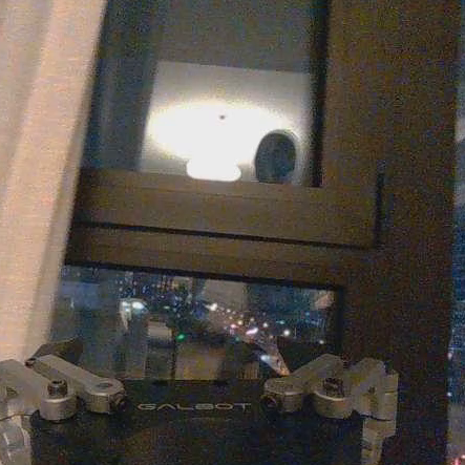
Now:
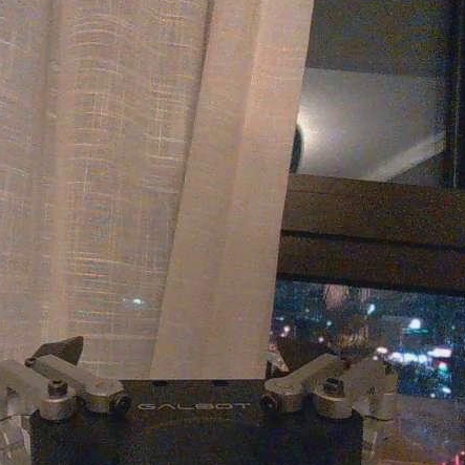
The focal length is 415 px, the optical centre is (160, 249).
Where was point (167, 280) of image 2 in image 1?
hidden
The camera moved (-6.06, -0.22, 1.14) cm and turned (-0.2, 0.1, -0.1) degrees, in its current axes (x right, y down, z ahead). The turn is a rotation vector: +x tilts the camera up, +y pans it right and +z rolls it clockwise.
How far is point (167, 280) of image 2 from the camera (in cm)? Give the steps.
In image 1: hidden, so can't triangulate
Estimated depth ≈ 33.9 cm
